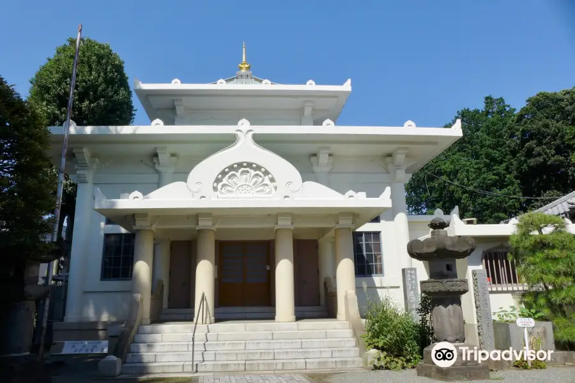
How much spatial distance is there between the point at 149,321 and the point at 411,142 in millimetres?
8794

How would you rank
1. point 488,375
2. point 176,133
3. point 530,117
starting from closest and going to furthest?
point 488,375
point 176,133
point 530,117

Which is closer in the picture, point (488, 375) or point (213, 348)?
point (488, 375)

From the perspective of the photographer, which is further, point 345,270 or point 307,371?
point 345,270

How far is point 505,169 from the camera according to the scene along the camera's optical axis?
96.8 ft

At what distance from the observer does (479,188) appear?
2923cm

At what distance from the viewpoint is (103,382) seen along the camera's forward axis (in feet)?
26.3

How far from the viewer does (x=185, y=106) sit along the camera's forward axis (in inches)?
591

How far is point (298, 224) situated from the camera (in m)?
11.0

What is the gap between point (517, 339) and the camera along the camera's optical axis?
9289mm

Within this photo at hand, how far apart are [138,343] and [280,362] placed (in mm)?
2978

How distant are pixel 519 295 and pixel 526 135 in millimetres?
18940

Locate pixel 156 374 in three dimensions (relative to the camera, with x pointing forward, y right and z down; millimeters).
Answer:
(8664, -2503, 3507)

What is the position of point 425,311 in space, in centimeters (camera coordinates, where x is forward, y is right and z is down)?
(930, 285, 246)

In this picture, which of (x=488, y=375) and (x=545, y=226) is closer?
(x=488, y=375)

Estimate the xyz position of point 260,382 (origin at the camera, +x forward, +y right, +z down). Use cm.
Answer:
(775, -45, 327)

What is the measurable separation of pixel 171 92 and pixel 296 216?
21.4 feet

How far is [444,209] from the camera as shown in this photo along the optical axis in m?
31.4

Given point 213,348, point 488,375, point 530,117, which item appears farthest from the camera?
point 530,117

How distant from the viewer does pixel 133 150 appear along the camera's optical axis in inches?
518

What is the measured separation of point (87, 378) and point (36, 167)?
413 cm

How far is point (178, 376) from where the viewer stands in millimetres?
8414

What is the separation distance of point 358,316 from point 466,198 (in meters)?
21.8
